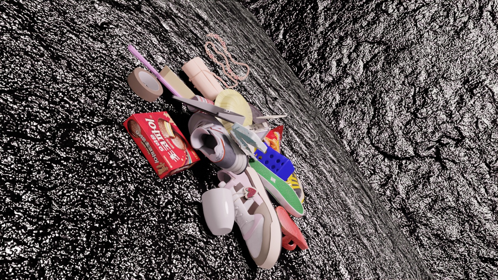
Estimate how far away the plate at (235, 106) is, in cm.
118.3
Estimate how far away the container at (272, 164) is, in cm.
115.7
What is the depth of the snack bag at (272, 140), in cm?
134.4
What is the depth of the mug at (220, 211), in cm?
82.3
